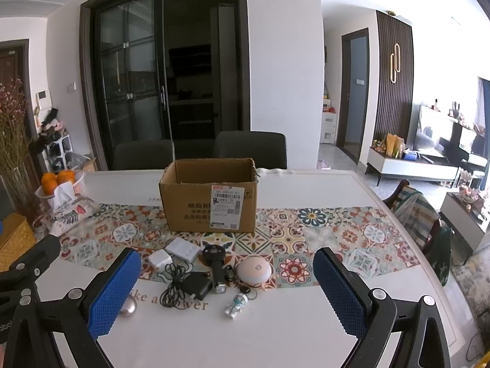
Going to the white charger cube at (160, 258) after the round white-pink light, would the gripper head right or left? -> Left
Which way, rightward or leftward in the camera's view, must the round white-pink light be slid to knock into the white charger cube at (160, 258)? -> Leftward
